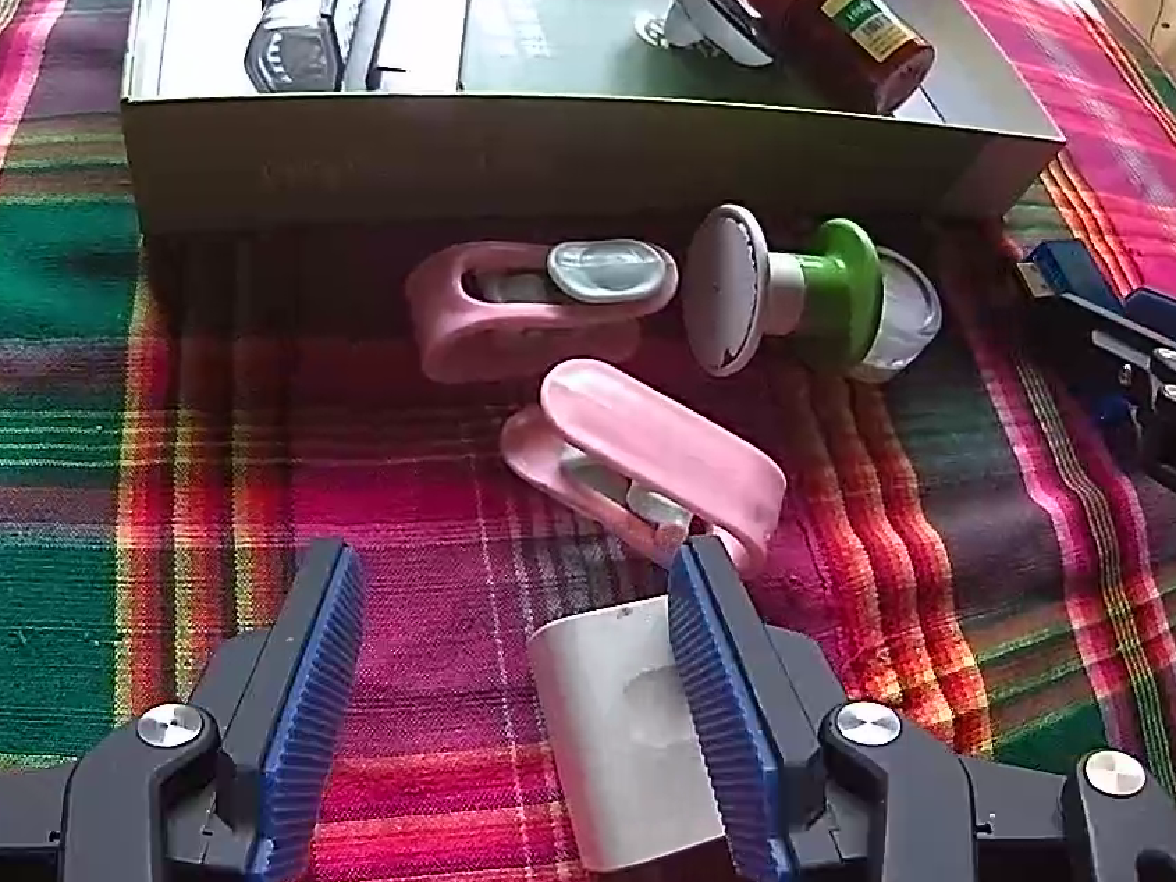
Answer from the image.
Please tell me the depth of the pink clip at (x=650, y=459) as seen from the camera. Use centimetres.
13.5 centimetres
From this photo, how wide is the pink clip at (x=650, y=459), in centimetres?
2.5 centimetres
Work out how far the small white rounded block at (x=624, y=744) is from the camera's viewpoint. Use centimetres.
11.3 centimetres
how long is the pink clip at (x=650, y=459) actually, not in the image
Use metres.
0.046 metres
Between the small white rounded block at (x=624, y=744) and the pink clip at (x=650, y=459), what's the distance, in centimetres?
4.5 centimetres
